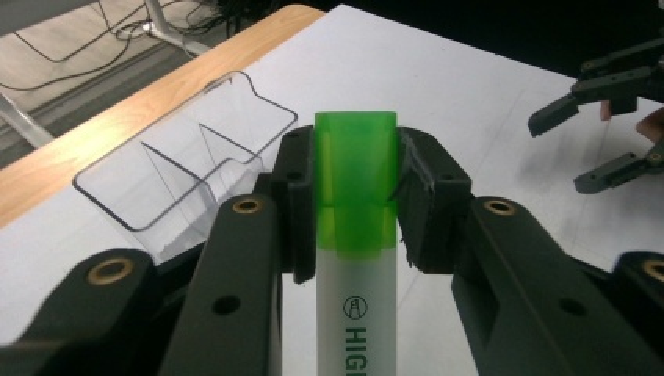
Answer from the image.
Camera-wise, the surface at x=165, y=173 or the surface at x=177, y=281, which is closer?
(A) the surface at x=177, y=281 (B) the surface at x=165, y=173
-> A
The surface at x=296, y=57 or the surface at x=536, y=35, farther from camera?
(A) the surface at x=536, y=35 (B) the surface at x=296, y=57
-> A
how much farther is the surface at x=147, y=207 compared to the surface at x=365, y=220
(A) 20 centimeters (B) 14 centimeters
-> B
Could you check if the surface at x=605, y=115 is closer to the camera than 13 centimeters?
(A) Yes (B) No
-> B
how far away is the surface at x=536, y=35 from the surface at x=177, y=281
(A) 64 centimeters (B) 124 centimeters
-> B
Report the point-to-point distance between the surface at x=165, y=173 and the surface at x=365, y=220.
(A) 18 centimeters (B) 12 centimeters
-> A
